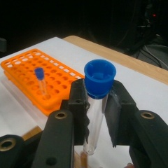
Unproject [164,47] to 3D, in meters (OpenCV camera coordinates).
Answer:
(1.007, -0.459, 1.913)

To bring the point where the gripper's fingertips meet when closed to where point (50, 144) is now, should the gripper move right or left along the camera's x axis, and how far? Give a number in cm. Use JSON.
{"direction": "left", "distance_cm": 1.7}

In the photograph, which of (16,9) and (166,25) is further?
(166,25)

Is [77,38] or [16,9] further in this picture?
[16,9]

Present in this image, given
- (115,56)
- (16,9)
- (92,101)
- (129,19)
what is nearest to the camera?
(92,101)

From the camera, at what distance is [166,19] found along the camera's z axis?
5.759ft

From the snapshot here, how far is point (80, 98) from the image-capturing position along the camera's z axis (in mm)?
76

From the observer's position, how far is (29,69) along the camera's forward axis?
1.307 feet

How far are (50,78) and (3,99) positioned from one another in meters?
0.134

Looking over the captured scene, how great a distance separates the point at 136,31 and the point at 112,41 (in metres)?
0.261

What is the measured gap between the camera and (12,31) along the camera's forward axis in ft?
3.651

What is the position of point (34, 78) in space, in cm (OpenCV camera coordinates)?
(-12.0, -1.3, 36.6)

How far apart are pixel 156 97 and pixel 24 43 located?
44.88 inches

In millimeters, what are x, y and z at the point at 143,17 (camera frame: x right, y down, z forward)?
(697, -772, 1783)

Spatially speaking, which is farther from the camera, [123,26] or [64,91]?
[123,26]

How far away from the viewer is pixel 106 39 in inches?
67.23

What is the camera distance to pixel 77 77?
0.368 metres

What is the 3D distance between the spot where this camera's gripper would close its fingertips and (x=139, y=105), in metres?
0.272

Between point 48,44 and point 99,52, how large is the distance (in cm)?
21.1

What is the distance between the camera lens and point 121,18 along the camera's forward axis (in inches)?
59.28

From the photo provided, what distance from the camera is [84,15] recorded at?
160.9cm

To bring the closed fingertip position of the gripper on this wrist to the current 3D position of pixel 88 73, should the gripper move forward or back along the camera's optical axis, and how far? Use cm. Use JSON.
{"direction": "back", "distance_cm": 4.0}

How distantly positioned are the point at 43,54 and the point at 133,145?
0.428 m

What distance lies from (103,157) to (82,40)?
53.5 cm

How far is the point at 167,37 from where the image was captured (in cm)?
172.4

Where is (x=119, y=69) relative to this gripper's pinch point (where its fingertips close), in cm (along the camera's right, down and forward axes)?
(10.1, -5.0, 35.3)

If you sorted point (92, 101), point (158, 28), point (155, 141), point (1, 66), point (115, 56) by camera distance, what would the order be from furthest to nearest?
point (158, 28)
point (115, 56)
point (1, 66)
point (92, 101)
point (155, 141)
